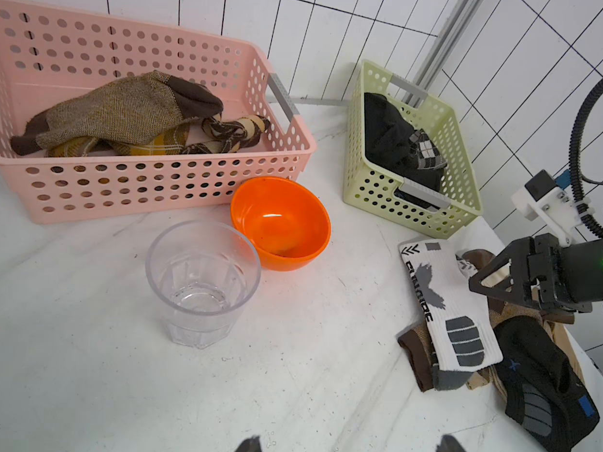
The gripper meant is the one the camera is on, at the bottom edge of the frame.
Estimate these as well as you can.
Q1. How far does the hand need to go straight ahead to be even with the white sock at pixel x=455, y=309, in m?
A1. roughly 0.293 metres

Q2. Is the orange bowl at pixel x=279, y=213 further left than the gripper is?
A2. yes

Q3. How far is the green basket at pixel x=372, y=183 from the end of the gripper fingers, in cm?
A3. roughly 39.7 centimetres

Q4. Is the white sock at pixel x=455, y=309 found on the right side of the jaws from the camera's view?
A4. yes

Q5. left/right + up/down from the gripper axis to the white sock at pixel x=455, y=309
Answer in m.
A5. 0.154 metres to the right / 0.153 metres down

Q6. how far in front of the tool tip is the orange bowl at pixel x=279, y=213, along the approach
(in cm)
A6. roughly 32.0 centimetres

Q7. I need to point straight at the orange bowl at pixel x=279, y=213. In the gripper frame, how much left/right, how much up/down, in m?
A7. 0.071 metres to the left / 0.038 metres down

